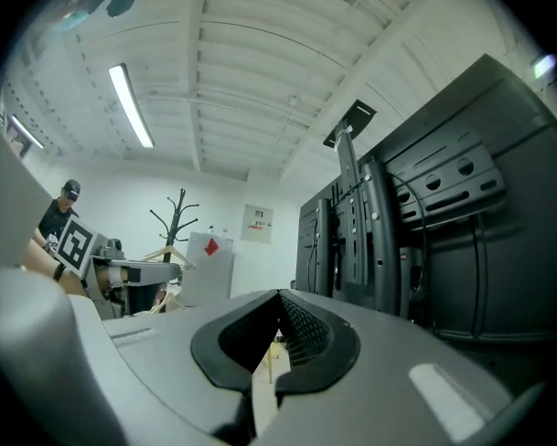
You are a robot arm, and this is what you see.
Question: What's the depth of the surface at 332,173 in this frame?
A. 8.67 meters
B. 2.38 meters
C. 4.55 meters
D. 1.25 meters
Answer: B

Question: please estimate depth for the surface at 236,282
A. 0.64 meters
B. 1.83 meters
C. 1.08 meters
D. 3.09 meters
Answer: B

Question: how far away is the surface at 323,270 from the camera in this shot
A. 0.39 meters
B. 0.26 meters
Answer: A

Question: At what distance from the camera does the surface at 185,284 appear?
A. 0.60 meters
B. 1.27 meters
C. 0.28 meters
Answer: B

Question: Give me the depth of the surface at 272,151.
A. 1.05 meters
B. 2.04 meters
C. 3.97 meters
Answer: B

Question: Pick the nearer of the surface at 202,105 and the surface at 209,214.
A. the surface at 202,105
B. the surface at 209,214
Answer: A

